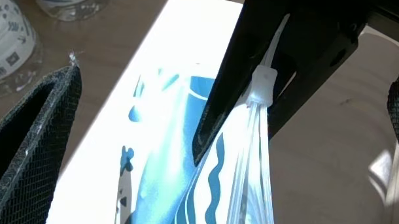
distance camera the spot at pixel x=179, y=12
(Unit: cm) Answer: Around 36.8 cm
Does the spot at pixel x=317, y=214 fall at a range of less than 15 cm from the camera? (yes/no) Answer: No
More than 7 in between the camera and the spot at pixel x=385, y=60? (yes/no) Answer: Yes
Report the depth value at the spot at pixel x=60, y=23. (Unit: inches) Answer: Around 14.8 in
